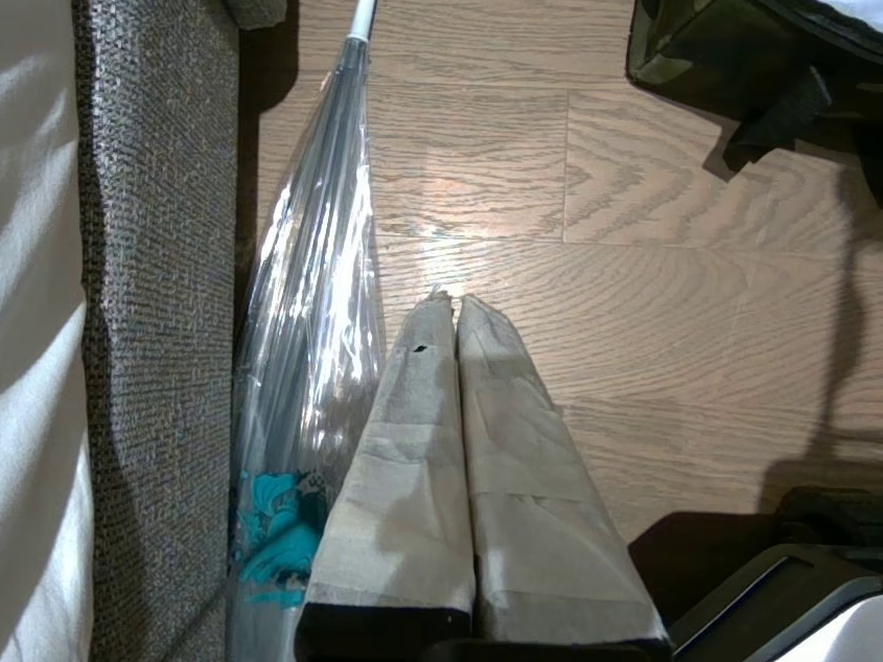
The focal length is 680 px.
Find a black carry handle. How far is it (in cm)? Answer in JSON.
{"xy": [775, 127], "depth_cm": 49.2}
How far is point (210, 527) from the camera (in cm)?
42.4
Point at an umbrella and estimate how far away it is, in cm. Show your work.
Location: (310, 341)
Endpoints: (247, 314), (381, 336)
Span in pixels = √((381 − 247)² + (336 − 314)²) = 136 px
Actual span ≈ 11.0 cm
Distance = focal length × actual span / span in pixels = 680 × 11.0 / 136 = 55.0 cm
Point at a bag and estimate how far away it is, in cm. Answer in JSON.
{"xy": [747, 51], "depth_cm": 47.2}
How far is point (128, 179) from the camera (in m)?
0.286
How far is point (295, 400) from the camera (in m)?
0.522
